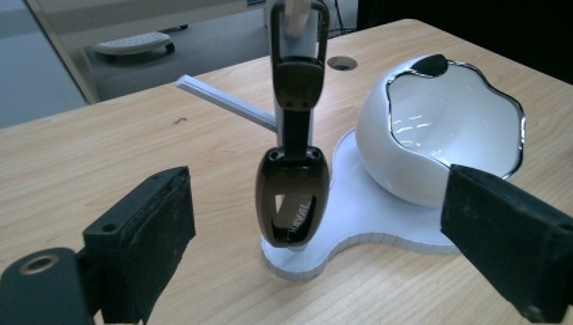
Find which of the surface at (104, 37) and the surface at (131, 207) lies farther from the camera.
surface at (104, 37)
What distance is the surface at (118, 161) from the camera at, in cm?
32.8
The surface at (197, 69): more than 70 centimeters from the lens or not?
Yes.
